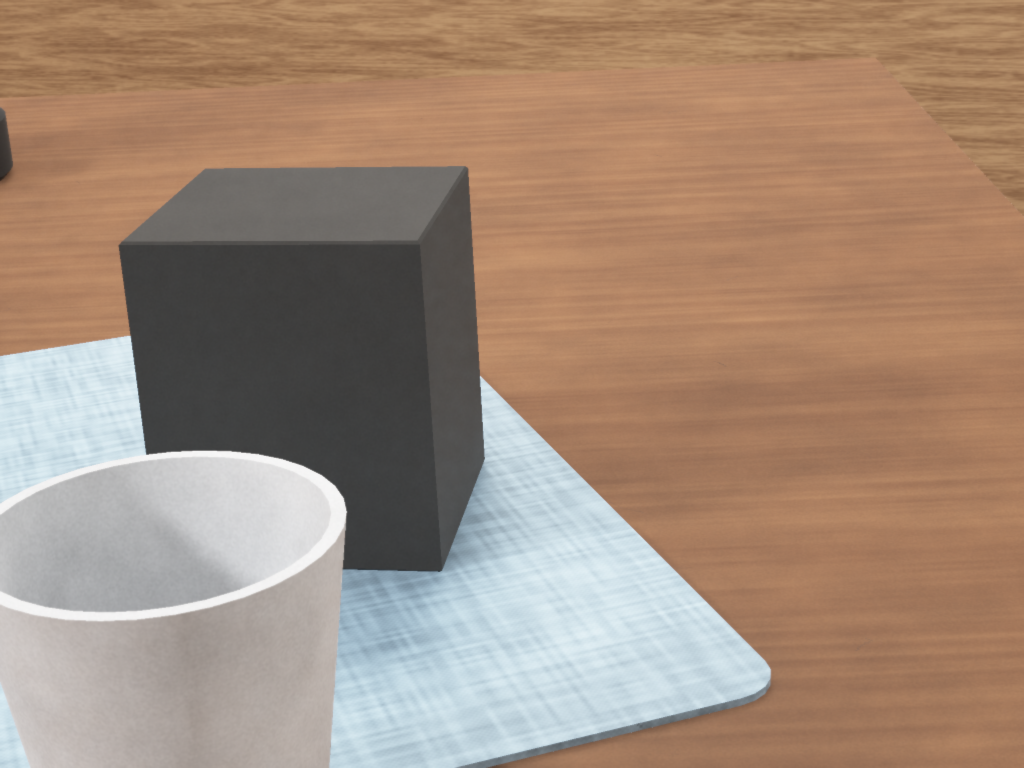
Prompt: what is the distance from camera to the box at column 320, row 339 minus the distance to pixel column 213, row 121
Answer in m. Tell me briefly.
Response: That's about -0.565 m.

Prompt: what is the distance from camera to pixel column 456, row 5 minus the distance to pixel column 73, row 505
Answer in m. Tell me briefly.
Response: That's about 2.914 m.

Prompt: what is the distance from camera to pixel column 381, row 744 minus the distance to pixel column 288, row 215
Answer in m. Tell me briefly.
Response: That's about -0.073 m.

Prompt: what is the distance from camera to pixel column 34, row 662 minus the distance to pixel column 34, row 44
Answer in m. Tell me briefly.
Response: That's about -3.248 m.

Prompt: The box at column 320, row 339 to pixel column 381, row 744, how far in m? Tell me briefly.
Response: 0.115 m or so.

